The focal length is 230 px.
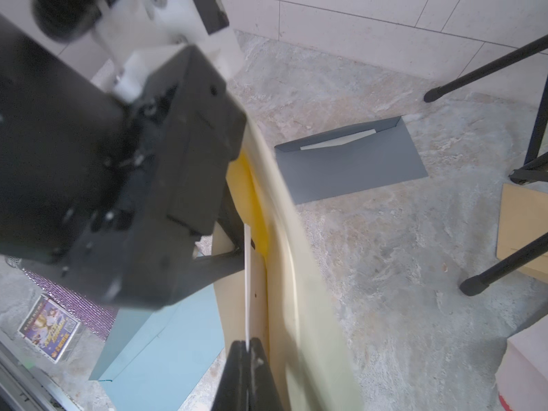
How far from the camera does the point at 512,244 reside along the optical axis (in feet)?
1.175

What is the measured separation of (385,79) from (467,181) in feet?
0.721

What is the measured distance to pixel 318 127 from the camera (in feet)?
1.449

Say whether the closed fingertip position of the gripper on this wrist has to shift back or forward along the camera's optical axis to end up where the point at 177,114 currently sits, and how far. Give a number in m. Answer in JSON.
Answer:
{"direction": "back", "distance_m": 0.039}

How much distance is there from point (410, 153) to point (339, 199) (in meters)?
0.142

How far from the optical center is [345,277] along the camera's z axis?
1.126ft

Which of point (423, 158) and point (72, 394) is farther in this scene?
point (423, 158)

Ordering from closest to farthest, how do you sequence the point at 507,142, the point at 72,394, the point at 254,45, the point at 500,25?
the point at 72,394, the point at 500,25, the point at 507,142, the point at 254,45

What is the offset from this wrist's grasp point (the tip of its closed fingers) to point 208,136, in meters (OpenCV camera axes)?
(-0.006, -0.072, -0.031)

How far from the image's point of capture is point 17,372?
289mm

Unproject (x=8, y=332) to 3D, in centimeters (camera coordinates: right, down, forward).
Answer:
(-42.5, 18.8, 30.5)

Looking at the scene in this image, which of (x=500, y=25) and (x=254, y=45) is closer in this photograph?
(x=500, y=25)

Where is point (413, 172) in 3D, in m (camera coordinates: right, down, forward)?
(0.219, -0.048, 0.405)

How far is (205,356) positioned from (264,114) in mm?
397

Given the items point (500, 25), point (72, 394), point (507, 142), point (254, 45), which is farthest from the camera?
point (254, 45)

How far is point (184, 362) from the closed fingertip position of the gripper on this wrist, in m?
0.278

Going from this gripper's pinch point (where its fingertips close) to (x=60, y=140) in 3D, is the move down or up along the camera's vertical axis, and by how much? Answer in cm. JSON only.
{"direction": "up", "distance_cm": 7.1}

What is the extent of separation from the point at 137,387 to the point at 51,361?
14.7 centimetres

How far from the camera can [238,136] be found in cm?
7.3

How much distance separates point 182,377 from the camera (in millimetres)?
291

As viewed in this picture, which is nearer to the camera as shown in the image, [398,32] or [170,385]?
[170,385]

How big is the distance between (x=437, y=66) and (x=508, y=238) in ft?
0.926

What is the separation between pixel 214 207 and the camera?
2.41 inches

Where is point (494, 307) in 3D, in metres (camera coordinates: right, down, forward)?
(0.280, 0.123, 0.331)

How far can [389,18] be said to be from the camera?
0.421m

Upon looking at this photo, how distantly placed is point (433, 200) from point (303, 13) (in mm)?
387

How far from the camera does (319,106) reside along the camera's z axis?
459 mm
